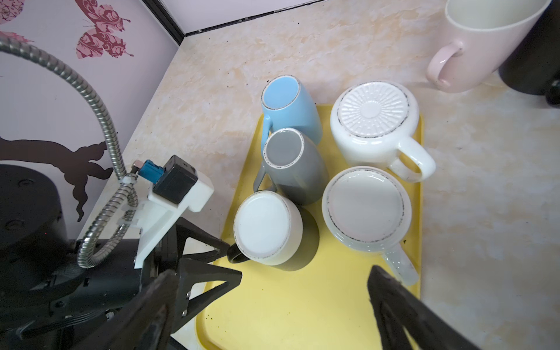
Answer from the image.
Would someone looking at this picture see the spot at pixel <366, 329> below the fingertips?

Yes

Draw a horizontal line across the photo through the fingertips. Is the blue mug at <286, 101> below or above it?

Above

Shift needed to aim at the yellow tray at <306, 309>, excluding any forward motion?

Right by 1.8 inches; down by 7.0 inches

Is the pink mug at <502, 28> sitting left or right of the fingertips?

Right

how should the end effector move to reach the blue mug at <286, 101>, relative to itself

Right by 0.9 inches; up by 1.7 inches; forward by 8.1 inches

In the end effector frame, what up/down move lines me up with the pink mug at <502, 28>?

Up by 4.5 inches

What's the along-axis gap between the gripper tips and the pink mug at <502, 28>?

6.5 inches

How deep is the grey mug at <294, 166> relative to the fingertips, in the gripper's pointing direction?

5.4 inches

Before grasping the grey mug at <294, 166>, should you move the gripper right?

Yes

